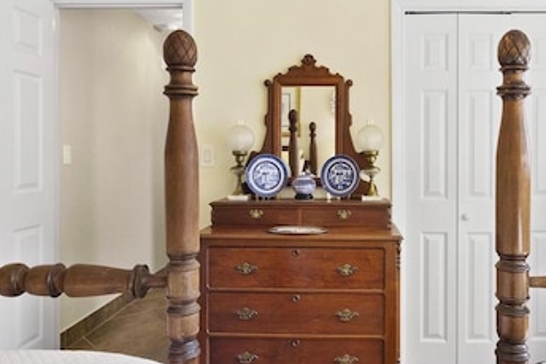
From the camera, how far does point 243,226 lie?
8.31 ft

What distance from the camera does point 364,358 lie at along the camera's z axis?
224 cm

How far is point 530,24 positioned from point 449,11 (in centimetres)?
48

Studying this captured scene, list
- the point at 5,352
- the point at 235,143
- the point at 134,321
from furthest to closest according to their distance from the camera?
the point at 134,321 → the point at 235,143 → the point at 5,352

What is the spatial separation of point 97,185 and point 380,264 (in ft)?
7.76

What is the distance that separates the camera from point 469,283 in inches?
105

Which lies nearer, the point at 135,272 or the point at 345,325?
the point at 135,272

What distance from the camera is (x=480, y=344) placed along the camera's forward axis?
8.74 ft

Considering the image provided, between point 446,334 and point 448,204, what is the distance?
2.49 ft

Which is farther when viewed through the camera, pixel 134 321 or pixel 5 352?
pixel 134 321

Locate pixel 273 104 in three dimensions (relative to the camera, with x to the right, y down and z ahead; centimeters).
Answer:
(2, -46, 272)

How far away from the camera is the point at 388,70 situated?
104 inches

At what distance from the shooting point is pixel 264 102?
277 cm

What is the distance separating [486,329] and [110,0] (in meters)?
2.95

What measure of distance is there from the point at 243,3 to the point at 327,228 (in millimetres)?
1404

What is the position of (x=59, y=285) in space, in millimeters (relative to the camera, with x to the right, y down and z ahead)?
(-531, 257, 1297)

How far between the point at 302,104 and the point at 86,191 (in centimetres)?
177

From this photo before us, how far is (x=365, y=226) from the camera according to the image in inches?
95.0

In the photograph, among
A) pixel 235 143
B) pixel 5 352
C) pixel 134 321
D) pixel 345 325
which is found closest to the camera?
pixel 5 352

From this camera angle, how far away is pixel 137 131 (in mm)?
4257

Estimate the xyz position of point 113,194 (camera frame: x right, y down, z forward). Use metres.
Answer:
(-1.23, 0.09, 3.91)

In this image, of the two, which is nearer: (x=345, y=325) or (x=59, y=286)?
(x=59, y=286)

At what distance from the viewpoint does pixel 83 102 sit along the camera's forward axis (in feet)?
11.3
